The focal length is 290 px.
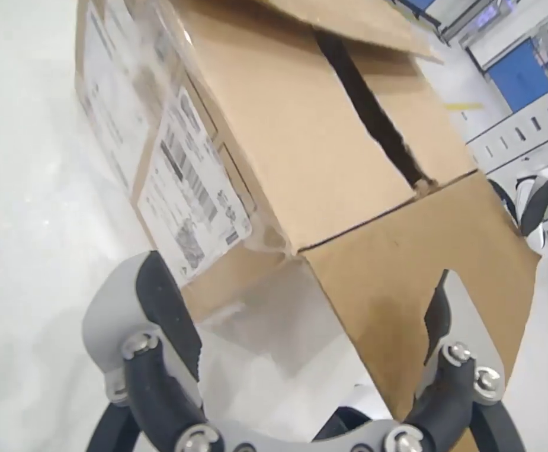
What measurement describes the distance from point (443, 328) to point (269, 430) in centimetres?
20.6

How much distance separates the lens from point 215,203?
0.485 feet

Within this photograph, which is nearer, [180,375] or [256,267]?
[180,375]

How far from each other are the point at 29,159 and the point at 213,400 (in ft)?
0.775

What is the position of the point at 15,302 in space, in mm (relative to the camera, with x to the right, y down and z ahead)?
(-171, 50, 190)

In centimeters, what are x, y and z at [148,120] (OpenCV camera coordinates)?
(-7.3, -6.1, 17.9)

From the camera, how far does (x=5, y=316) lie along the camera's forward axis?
185 mm

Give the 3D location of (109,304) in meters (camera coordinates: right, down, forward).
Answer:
(-0.050, 0.024, 0.088)

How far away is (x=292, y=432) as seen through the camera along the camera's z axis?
233 millimetres

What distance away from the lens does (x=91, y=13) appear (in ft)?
0.655

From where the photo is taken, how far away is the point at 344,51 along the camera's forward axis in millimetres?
271

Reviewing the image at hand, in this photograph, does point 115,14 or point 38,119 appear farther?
point 38,119

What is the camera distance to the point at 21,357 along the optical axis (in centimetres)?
17.9

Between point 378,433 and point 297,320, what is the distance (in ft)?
0.778

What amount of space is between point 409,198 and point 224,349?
191 mm

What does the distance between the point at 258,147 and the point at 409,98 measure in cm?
23.2

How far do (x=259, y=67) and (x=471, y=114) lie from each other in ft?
14.607

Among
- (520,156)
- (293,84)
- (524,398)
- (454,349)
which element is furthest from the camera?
(520,156)

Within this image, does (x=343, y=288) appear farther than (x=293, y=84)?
No

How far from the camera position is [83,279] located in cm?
21.5

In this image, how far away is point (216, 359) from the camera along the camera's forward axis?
23.3cm

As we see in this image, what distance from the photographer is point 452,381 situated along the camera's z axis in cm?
6.7

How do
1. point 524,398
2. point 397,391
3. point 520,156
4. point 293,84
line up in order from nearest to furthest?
point 397,391
point 293,84
point 524,398
point 520,156
